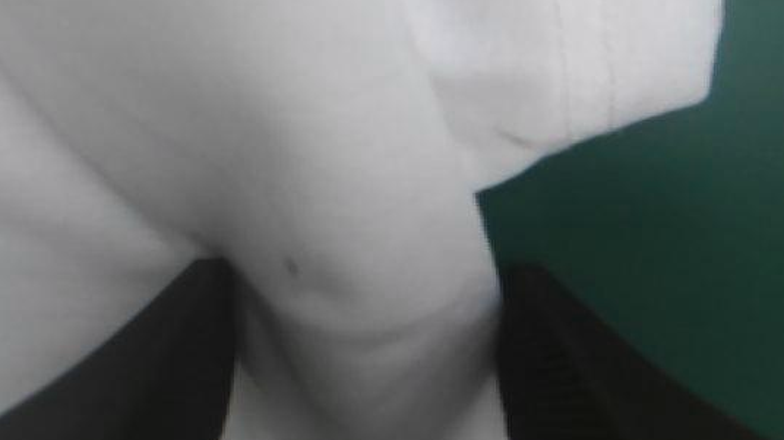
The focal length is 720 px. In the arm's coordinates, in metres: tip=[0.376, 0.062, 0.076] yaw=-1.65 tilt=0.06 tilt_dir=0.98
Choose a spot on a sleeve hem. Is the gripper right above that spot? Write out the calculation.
Sleeve hem: pixel (623, 27)
Spot straight below the gripper: (367, 313)
Error right in the picture ≈ 0.035 m
Error up in the picture ≈ 0.051 m
Picture right, in the arm's axes = (cos(yaw), sin(yaw)) = (cos(-1.65), sin(-1.65)) = (-0.079, -0.997)
Picture up, in the arm's axes = (-sin(yaw), cos(yaw)) = (0.997, -0.079)
Move = error right × picture right + error up × picture up = 0.035 × (-0.079, -0.997) + 0.051 × (0.997, -0.079) = (0.048, -0.039) m
Goal = tip + move = (0.376, 0.062) + (0.048, -0.039) = (0.424, 0.023) m
Length of the move = √(0.048² + (-0.039)²) = 0.062 m
Lined up (within 0.02 m)? 0.062 ≥ 0.02, so no
